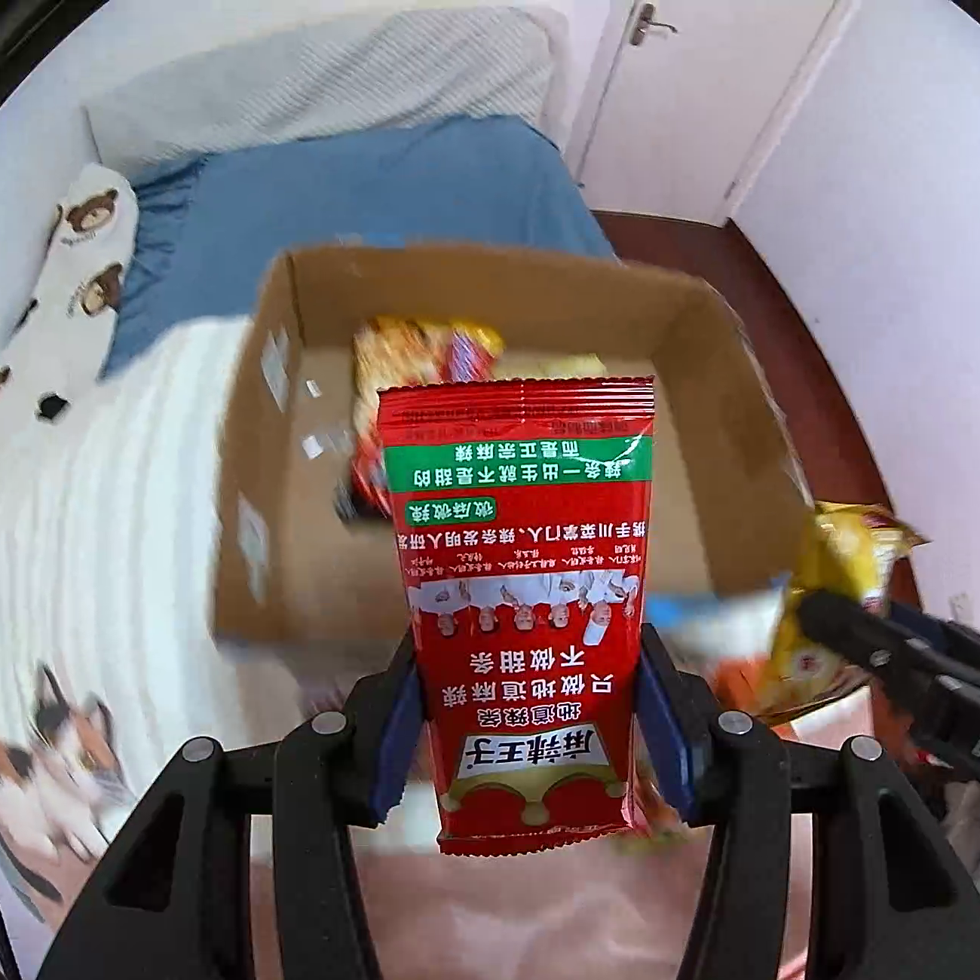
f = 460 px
the red packet at (519, 488) width:
51mm.
estimated depth of the red packet at (519, 488):
93mm.
